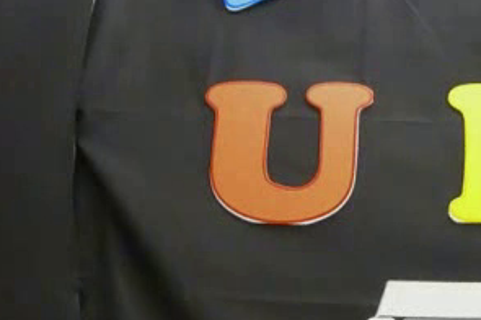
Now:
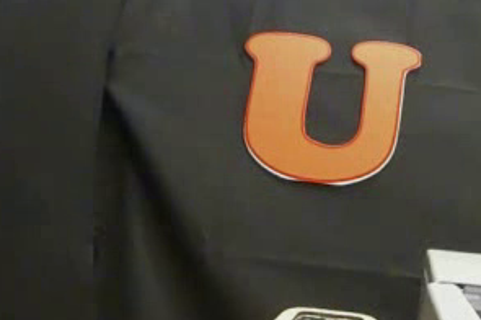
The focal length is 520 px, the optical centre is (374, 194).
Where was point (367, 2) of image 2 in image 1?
[318, 43]
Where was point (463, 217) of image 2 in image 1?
[425, 245]
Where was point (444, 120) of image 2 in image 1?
[400, 152]
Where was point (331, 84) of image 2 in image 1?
[289, 127]
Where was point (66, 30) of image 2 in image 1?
[34, 93]
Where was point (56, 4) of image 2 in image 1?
[22, 69]
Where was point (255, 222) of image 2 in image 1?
[227, 263]
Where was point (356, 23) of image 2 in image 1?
[308, 65]
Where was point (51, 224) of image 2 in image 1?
[39, 276]
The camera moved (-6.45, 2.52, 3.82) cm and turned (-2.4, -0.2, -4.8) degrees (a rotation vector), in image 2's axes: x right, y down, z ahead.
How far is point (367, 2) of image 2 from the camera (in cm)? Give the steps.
Match in image 1: (318, 43)
Lens distortion: too large to triangulate
Estimated depth ≈ 89.4 cm
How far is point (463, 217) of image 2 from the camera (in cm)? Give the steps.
Match in image 1: (425, 245)
Lens distortion: too large to triangulate
Estimated depth ≈ 86.5 cm
